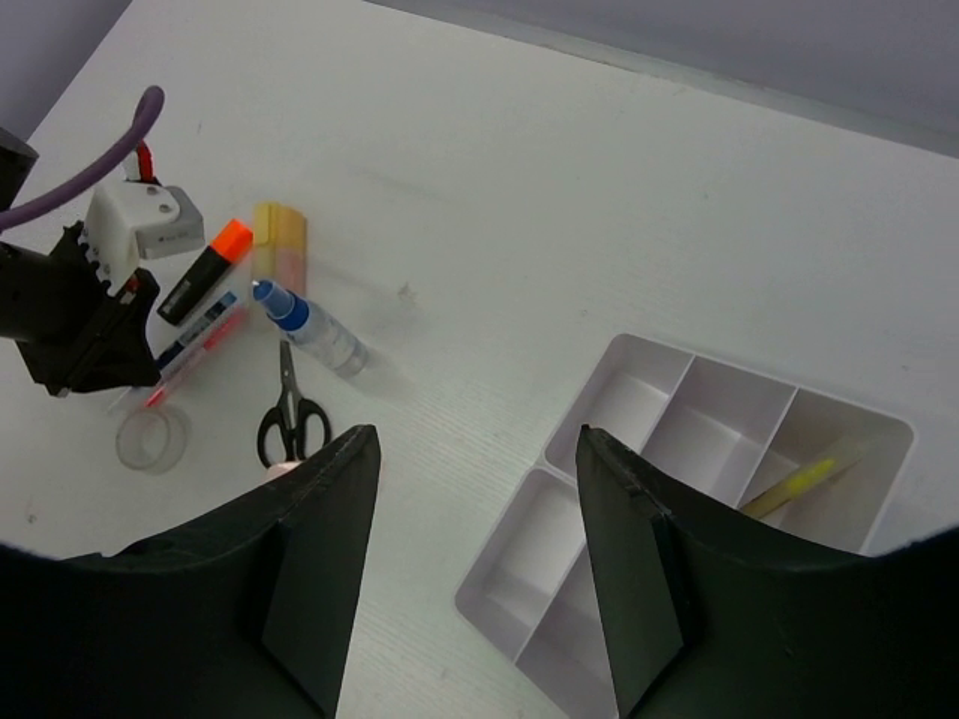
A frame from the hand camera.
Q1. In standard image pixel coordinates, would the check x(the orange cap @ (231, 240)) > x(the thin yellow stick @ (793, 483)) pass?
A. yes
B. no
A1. B

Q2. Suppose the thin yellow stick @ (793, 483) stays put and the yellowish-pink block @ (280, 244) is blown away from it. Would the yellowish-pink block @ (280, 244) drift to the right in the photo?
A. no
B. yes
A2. A

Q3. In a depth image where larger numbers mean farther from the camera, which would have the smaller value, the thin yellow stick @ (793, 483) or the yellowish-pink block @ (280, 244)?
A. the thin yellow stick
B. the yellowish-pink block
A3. A

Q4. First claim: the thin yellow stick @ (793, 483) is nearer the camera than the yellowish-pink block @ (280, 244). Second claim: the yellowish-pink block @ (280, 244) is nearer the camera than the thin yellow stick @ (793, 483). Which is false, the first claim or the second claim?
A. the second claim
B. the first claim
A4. A

